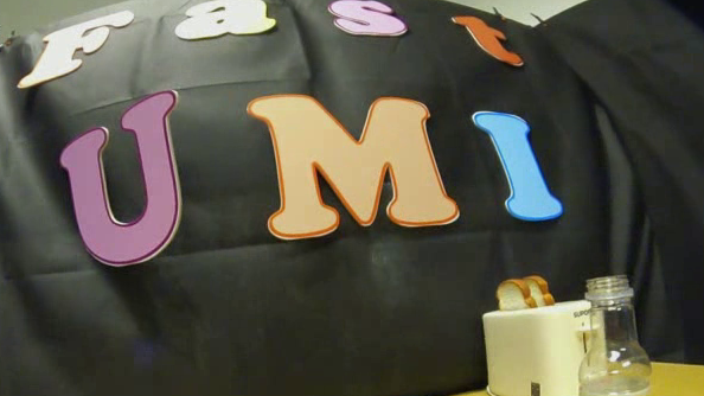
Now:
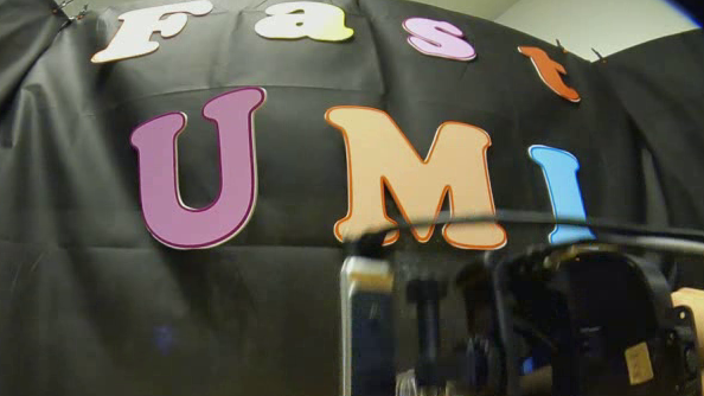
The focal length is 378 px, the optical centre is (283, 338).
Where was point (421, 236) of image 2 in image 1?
[363, 219]
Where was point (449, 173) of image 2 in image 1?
[387, 150]
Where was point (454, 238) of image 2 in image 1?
[400, 217]
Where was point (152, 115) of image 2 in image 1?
[77, 133]
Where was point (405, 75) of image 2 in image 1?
[333, 57]
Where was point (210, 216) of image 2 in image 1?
[141, 228]
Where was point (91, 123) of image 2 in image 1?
[23, 150]
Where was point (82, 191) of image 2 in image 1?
[19, 219]
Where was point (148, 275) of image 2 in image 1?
[93, 297]
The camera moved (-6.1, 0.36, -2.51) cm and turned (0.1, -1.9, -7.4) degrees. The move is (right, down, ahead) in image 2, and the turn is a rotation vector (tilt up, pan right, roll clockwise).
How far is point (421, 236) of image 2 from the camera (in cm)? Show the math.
Same point in image 1: (363, 219)
Lens distortion: too large to triangulate
Estimated depth ≈ 61.2 cm
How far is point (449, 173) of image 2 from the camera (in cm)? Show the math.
Same point in image 1: (387, 150)
Lens distortion: too large to triangulate
Estimated depth ≈ 60.7 cm
